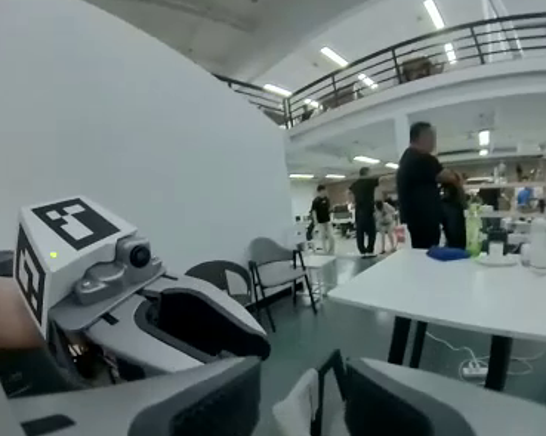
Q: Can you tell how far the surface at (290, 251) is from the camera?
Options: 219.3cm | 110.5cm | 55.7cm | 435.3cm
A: 219.3cm
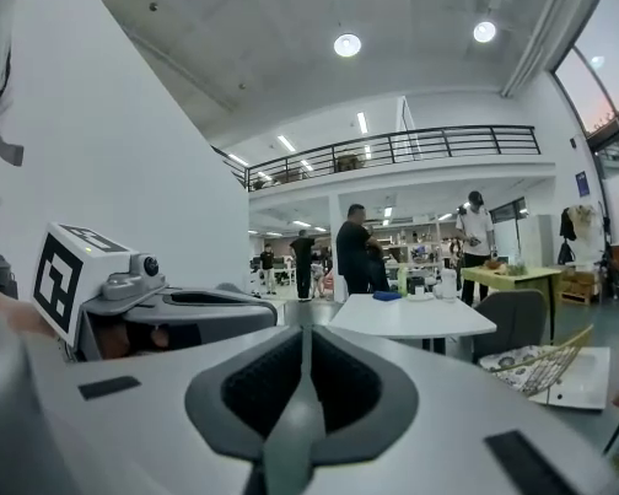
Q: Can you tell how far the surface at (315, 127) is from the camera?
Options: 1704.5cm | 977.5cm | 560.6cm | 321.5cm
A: 560.6cm
